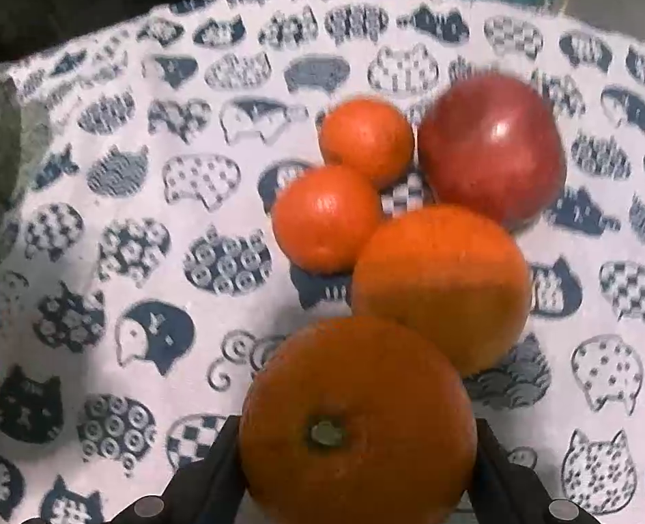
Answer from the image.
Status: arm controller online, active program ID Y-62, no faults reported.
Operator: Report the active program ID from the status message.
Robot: The active program ID is Y-62.
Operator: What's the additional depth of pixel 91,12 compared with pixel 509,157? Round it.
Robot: Roughly 13 in farther from the camera.
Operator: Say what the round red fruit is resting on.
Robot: a white cloth with cat prints
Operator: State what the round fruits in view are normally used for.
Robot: eating
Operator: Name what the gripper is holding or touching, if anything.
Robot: a large orange citrus fruit
